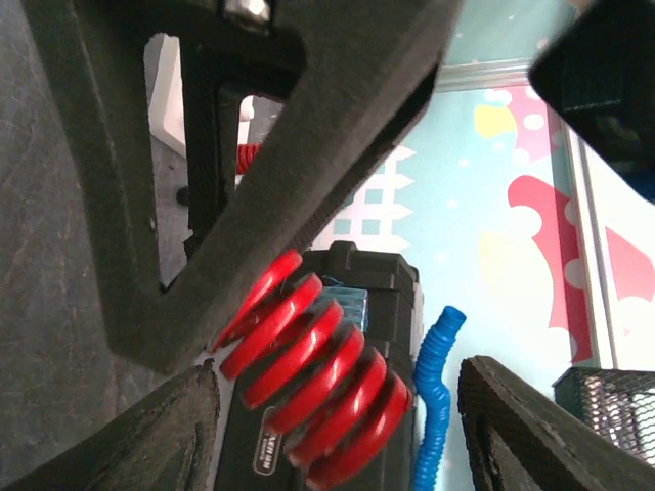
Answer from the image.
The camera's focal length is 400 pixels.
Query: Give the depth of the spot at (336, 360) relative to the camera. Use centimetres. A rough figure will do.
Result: 8 cm.
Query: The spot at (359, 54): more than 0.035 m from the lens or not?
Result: Yep.
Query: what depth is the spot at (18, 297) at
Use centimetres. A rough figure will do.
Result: 21 cm.
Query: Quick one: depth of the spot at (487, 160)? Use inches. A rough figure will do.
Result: 26 in.
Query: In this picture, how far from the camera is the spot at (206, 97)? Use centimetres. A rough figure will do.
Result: 10 cm.
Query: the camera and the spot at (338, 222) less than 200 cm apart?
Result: Yep.
